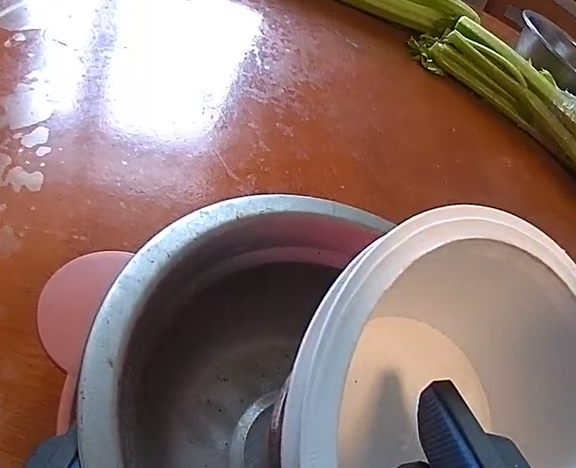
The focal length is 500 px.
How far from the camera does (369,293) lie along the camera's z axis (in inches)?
3.84

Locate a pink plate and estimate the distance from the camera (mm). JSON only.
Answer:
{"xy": [74, 300], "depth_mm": 142}

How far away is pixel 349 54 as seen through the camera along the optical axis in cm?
37.3

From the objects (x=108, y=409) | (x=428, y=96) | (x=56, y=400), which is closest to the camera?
(x=108, y=409)

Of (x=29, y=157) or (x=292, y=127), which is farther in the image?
(x=292, y=127)

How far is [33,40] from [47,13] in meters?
0.034

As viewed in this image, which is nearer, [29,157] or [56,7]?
[29,157]

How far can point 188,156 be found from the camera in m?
0.241

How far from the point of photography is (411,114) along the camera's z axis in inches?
14.03

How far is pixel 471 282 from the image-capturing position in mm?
129

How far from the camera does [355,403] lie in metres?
0.121

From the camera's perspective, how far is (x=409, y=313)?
0.133 meters

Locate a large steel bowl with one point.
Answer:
(187, 340)

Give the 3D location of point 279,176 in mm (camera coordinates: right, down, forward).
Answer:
(-5, -30, 259)

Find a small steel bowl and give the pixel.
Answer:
(567, 57)

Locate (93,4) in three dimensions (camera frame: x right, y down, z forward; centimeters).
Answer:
(-12.8, -15.5, 28.8)

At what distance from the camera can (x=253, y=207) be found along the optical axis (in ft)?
0.441

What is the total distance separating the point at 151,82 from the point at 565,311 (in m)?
0.234

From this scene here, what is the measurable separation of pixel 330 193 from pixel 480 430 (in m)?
0.186

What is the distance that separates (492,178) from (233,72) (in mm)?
204
